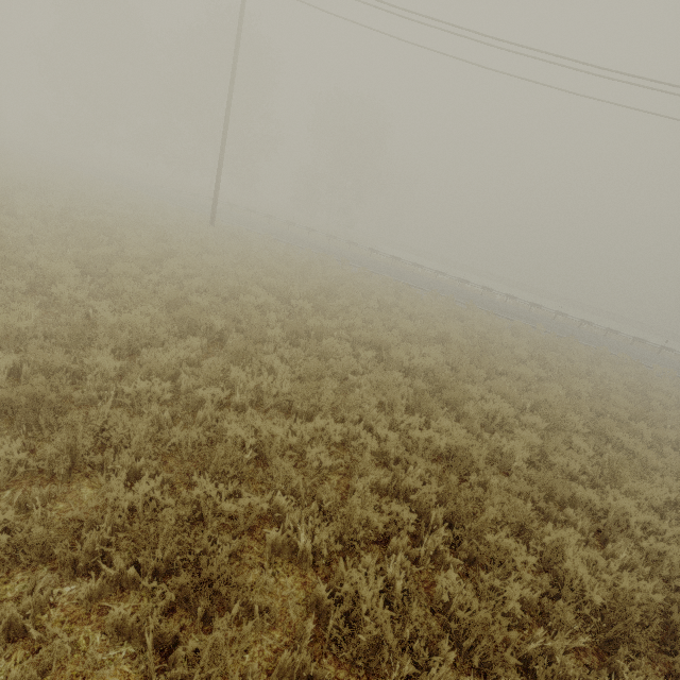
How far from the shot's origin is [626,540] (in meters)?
5.09

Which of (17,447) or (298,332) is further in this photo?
(298,332)

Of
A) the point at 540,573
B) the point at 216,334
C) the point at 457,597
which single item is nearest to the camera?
the point at 457,597

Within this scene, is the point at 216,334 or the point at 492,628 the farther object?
the point at 216,334

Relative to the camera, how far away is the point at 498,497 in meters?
4.69

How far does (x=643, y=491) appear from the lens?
6.00m

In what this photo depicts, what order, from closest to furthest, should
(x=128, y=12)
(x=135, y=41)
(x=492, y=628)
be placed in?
1. (x=492, y=628)
2. (x=128, y=12)
3. (x=135, y=41)

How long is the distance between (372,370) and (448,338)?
15.7ft

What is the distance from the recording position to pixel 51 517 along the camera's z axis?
3240mm

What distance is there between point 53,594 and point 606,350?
76.0ft

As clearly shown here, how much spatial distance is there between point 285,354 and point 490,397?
5338 mm

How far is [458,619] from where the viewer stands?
3.42 m

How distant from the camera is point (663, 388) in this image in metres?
14.8

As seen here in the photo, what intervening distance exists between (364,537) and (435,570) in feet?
3.08

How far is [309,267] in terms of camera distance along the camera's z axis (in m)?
16.7

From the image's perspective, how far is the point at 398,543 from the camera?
3912 mm

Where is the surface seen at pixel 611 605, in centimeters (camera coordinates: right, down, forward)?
(294, 287, 368)

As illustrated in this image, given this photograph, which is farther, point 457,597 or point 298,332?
point 298,332

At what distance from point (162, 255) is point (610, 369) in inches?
741

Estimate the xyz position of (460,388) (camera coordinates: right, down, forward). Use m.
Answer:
(2.86, 1.15, 8.06)

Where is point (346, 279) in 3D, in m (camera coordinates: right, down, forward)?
(0.33, -2.85, 16.12)

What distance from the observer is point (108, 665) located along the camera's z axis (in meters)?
2.51
